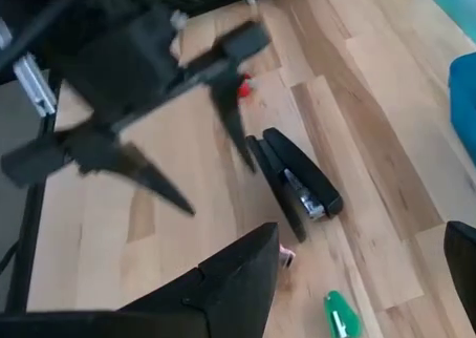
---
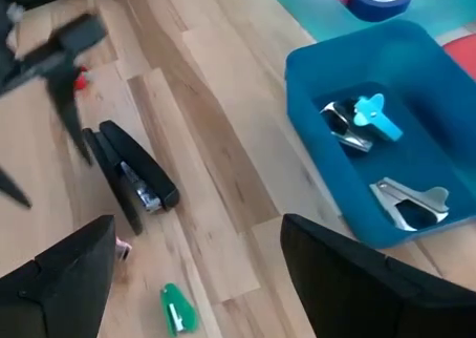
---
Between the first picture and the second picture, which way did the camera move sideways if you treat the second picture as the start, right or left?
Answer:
left
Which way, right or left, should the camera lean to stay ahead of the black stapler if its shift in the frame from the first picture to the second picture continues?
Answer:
left
